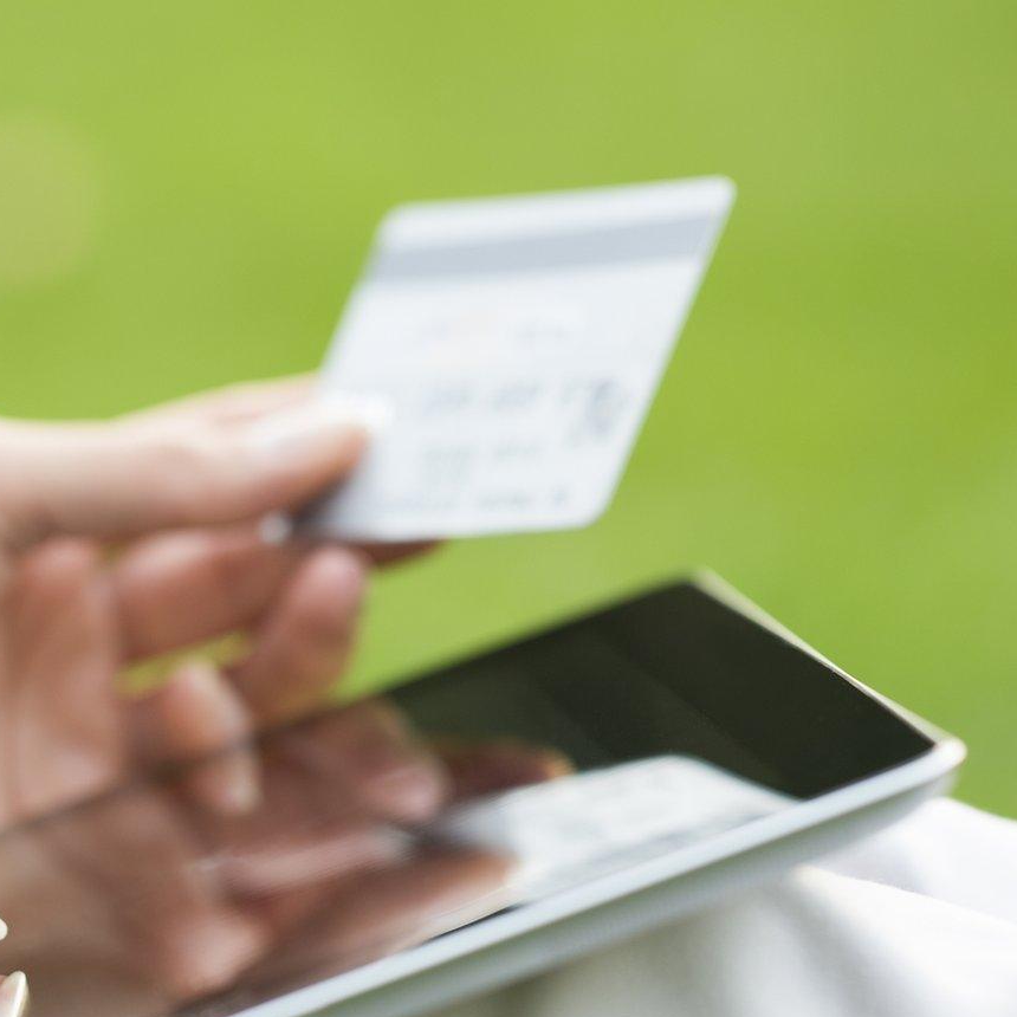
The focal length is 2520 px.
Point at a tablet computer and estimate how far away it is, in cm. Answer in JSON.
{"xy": [206, 944], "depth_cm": 33.2}
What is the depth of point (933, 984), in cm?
27.1
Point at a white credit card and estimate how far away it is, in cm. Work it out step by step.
Pixel: (512, 355)
Opposite edges: (309, 533), (725, 180)
Size in pixels = √((725 - 309)² + (533 - 180)²) = 546 px
Real size ≈ 9.3 cm
Depth = focal length · real size / size in pixels = 2520 · 9.3 / 546 = 42.9 cm
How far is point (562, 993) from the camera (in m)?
0.283
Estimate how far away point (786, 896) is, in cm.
28.6
